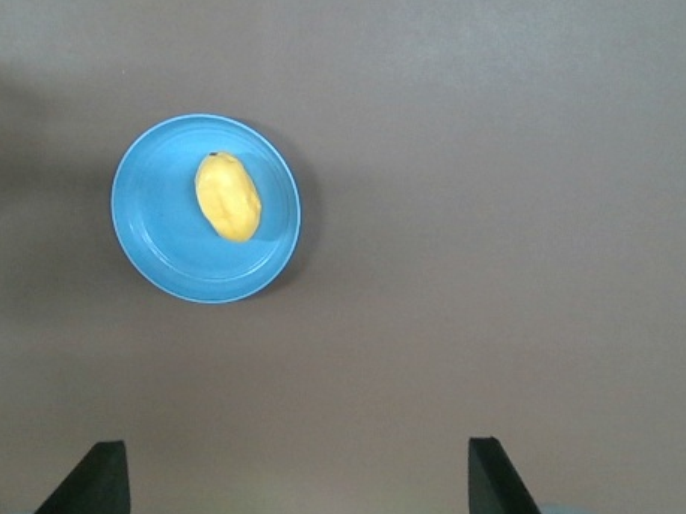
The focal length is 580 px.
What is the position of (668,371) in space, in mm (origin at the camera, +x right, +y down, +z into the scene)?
(350, 123, 626)

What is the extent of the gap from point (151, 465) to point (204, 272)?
259 millimetres

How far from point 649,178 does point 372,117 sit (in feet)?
0.926

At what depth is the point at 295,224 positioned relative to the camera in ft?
1.920

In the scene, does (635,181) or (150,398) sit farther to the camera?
(150,398)

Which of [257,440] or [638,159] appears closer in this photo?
[638,159]

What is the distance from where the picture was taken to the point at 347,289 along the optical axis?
624mm

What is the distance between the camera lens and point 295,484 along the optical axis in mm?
693

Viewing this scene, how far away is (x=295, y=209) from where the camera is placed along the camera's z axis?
0.582m

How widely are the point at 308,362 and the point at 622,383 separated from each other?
0.343 meters

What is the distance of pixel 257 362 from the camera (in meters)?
0.654

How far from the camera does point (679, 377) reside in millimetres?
626

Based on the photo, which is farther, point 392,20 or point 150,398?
point 150,398

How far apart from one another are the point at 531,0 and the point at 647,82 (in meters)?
0.138

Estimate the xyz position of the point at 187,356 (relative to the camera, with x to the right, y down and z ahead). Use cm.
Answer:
(-17.7, 11.3, 65.8)

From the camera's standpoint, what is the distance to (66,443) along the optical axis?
0.699m

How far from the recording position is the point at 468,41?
551 mm

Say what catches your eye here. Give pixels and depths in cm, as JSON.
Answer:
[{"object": "potato", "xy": [226, 194], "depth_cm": 53.7}]
